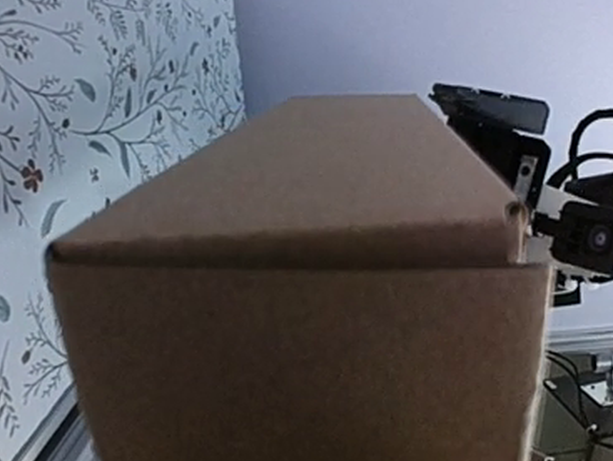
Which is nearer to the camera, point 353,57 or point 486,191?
point 486,191

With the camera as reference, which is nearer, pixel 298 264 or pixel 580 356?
pixel 298 264

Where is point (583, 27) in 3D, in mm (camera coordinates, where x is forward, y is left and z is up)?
(688, -385, 276)

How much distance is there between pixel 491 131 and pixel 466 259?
0.310 meters

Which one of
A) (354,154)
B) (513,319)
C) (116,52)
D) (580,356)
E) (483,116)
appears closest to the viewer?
(513,319)

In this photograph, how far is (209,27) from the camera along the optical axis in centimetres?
59.1

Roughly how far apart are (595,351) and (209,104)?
2.404 ft

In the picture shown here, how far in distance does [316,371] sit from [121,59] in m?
0.378

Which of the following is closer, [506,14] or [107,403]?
[107,403]

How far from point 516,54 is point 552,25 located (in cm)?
6.6

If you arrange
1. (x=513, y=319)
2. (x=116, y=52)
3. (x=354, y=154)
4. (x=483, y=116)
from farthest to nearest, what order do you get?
1. (x=116, y=52)
2. (x=483, y=116)
3. (x=354, y=154)
4. (x=513, y=319)

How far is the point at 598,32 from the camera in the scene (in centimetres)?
68.7

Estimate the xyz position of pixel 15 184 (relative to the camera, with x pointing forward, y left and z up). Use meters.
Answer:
(0.265, 0.149, 0.022)

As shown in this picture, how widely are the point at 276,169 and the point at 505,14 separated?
73.0cm

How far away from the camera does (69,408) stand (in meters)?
0.312

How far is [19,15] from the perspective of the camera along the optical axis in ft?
0.855

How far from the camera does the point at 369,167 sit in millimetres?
77

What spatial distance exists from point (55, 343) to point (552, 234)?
0.315 m

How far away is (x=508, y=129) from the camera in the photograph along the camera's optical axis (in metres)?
0.325

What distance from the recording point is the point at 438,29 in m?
0.715

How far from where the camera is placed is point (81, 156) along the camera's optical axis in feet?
1.091

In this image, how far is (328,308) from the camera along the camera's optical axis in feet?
0.182

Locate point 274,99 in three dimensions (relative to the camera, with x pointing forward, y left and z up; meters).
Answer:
(0.771, 0.044, 0.181)
